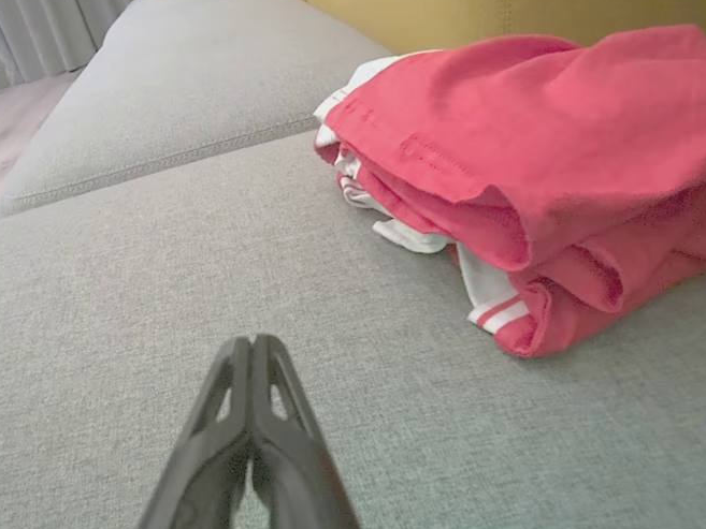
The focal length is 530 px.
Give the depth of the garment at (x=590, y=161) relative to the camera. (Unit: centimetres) 20.6 cm
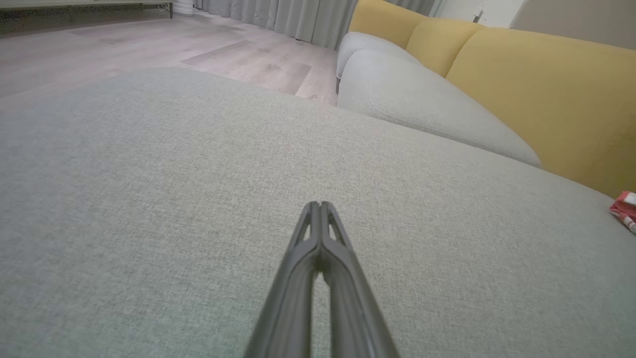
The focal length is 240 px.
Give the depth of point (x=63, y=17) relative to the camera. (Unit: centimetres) 157.8 cm
